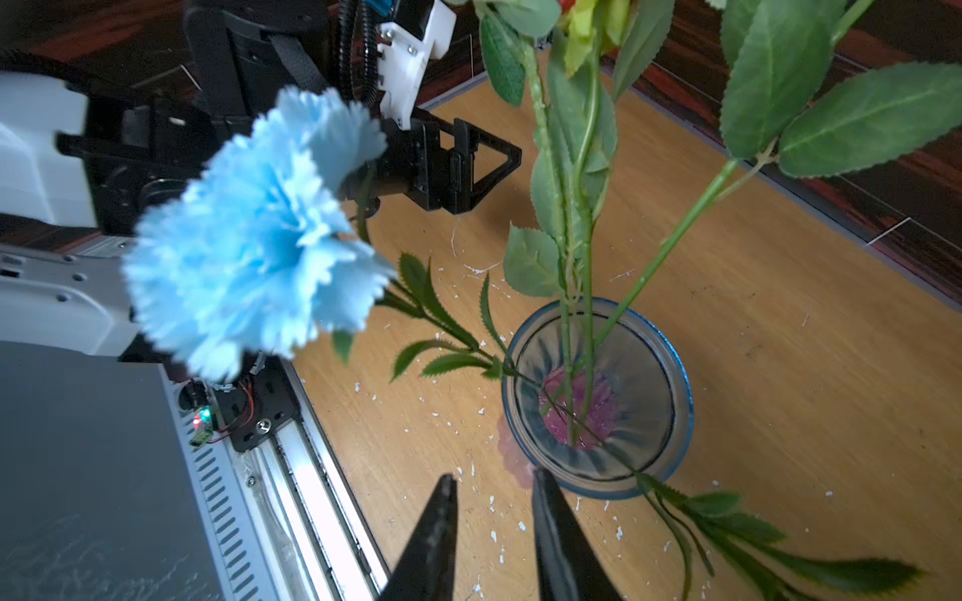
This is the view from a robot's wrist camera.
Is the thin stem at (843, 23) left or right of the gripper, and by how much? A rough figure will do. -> Right by 0.13 metres
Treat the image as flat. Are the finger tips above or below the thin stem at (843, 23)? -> Below
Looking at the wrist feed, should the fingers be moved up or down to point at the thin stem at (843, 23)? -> Up
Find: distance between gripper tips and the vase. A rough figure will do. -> Roughly 0.13 metres
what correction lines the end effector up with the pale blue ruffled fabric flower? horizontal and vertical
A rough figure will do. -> Left by 0.05 metres, up by 0.07 metres
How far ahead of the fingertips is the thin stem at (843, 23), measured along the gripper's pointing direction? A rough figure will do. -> Roughly 0.09 metres
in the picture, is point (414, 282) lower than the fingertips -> No
